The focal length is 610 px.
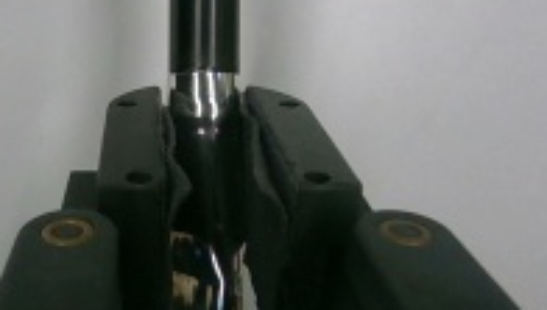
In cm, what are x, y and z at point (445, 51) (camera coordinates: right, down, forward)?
(3.9, -2.4, 15.2)

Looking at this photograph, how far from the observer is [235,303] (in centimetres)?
9.5

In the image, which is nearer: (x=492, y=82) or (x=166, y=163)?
(x=166, y=163)

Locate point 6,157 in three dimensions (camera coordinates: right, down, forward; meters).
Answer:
(-0.061, 0.001, 0.131)

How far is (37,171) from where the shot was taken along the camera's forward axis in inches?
5.21

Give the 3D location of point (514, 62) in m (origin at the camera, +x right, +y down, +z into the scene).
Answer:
(0.055, -0.022, 0.155)

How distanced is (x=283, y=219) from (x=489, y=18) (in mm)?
96

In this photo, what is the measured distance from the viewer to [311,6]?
5.73 inches

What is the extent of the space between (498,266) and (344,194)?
86 millimetres

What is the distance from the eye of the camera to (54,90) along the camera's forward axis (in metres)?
0.134

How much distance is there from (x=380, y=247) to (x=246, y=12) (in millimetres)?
83

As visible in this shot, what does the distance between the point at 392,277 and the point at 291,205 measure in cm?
1.6

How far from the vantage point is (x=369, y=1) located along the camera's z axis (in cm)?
14.8

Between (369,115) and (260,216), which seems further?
(369,115)

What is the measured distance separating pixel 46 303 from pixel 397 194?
0.103 meters

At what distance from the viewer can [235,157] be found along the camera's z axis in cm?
10.0

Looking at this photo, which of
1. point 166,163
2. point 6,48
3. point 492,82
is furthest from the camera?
point 492,82

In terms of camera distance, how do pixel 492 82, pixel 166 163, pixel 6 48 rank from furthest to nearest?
pixel 492 82
pixel 6 48
pixel 166 163

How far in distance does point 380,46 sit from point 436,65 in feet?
0.046

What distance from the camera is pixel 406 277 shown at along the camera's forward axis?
0.232ft

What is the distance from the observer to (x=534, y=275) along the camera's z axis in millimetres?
154

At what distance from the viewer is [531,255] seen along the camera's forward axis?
0.506 feet

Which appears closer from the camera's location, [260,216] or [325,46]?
[260,216]
